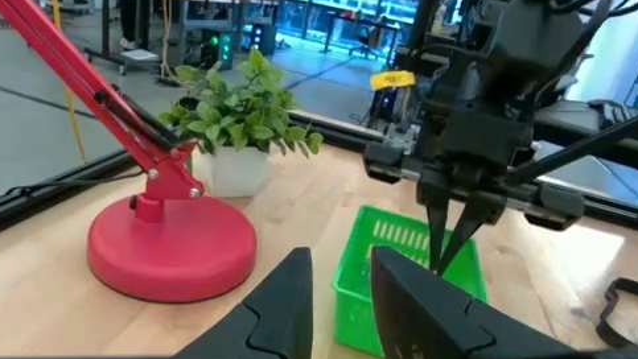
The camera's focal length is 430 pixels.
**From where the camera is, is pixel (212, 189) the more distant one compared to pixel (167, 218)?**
yes

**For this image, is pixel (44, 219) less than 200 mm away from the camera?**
no

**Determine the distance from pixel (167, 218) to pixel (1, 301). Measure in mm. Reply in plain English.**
The straight-line distance between pixel (167, 218) and pixel (1, 301) is 136 mm.

